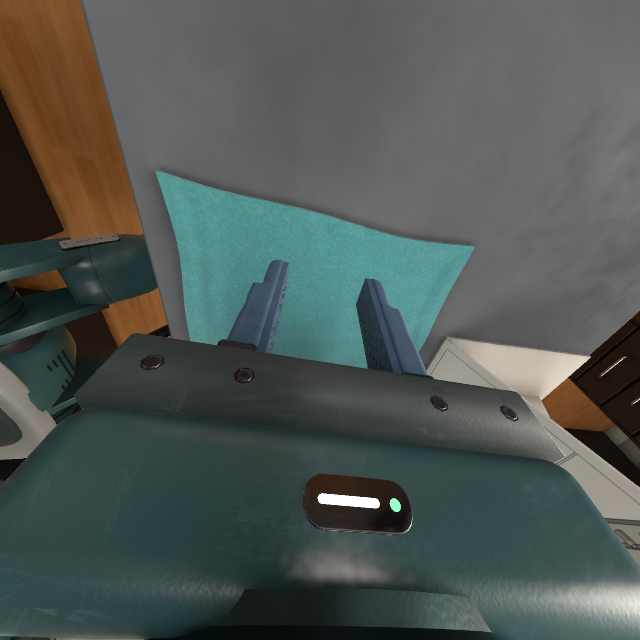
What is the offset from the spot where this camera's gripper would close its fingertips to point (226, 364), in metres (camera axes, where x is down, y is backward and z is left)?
(0.033, 0.091, 0.026)

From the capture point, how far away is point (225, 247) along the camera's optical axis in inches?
8.98

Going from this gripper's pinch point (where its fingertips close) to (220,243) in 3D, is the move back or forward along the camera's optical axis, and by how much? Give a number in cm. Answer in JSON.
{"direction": "forward", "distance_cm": 7.5}

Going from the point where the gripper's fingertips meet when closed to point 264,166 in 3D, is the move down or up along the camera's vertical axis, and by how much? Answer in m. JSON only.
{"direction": "up", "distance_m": 0.097}

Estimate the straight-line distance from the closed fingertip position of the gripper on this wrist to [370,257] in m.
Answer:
0.100

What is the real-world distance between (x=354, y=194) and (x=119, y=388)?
20.5cm

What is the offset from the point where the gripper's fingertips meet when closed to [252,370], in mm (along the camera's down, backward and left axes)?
(34, 90, 19)

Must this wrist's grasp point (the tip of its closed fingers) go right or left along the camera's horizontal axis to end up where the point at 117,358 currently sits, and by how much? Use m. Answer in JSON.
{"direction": "left", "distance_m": 0.048}

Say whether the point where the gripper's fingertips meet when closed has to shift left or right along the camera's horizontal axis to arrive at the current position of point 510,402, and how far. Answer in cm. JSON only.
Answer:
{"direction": "right", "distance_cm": 5.2}

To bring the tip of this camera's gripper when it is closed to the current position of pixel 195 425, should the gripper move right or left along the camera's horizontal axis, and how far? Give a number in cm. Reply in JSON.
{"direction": "left", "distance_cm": 2.7}

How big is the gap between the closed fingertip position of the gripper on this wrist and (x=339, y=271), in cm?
9.5

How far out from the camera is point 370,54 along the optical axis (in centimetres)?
15.6

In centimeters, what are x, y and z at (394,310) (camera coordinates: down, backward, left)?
(-0.5, -12.3, -3.7)

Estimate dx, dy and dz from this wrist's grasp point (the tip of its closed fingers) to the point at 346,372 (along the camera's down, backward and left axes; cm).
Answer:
(3.6, 8.4, -0.4)

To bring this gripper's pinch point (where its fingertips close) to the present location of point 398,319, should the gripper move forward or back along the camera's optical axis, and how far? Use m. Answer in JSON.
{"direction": "back", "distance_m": 0.034}

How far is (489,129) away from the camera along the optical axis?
17.8 cm

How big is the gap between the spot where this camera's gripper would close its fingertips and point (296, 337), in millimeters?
151

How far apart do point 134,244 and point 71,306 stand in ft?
0.472

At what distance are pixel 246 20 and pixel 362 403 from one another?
8.82 inches

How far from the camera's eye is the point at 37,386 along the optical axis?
14.84 inches
